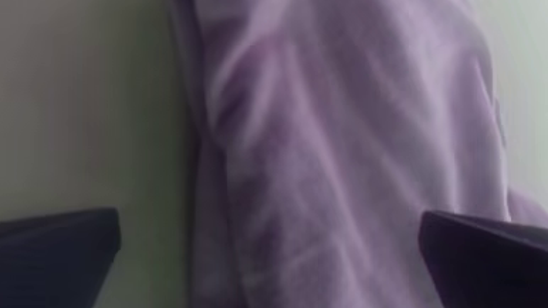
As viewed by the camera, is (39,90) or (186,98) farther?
(186,98)

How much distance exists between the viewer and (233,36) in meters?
0.101

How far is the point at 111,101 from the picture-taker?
0.414ft

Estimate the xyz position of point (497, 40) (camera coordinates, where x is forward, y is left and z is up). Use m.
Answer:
(0.234, -0.119, 0.058)

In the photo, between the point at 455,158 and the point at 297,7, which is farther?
the point at 455,158

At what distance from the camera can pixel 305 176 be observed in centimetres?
10.7

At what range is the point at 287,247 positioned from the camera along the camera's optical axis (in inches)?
4.19

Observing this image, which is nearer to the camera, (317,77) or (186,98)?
(317,77)

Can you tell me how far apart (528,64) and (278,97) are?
21.3cm

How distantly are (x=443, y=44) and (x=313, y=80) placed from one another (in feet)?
0.164

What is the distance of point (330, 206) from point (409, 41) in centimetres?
4.8

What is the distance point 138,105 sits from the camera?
131 millimetres

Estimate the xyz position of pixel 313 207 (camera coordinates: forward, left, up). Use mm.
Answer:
(108, -9, -12)

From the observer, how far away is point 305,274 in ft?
0.352

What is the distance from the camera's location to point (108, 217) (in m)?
0.106

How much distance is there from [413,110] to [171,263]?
0.079 m

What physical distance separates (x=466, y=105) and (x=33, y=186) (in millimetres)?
125

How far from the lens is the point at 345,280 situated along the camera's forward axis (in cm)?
11.0

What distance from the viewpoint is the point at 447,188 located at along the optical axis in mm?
127

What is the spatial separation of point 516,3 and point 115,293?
0.255m

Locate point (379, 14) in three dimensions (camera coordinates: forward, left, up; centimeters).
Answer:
(11.6, -2.6, 3.4)
